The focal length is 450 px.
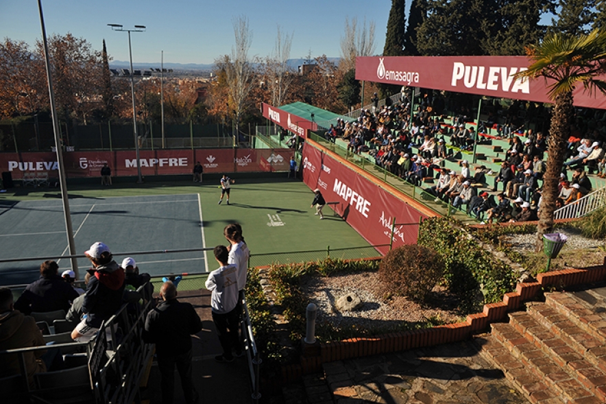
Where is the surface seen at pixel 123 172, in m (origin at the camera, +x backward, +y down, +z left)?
(-28.85, -1.87, 11.43)

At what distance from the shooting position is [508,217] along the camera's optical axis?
13493mm

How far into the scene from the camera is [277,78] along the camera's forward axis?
2554 inches

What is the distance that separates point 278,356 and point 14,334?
12.2ft

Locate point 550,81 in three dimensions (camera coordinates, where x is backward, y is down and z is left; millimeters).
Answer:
(-15162, -4095, -8390)

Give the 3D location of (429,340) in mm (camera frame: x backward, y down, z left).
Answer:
(-7746, 2403, -2196)

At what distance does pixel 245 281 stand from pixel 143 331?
2.08 metres

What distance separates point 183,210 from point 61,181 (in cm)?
986

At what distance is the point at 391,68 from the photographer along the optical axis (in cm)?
2625

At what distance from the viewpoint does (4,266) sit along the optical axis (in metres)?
15.6

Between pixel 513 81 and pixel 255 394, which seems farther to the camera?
pixel 513 81

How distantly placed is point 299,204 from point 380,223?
7.22 meters

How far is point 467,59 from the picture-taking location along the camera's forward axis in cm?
1936

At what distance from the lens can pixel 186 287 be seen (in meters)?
12.5

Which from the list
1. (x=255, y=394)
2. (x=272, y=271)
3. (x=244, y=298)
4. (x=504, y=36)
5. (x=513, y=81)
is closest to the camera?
(x=255, y=394)

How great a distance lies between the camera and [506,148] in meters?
19.9

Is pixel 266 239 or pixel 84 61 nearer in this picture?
pixel 266 239

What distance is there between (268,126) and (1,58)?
28.1 meters

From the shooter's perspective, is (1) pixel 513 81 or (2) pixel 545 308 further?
(1) pixel 513 81

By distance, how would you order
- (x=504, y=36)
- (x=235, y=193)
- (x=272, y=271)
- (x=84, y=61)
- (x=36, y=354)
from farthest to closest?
(x=84, y=61)
(x=504, y=36)
(x=235, y=193)
(x=272, y=271)
(x=36, y=354)

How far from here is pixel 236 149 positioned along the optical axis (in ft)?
98.2

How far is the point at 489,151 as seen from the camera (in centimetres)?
2029

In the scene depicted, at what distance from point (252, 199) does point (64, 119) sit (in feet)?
125
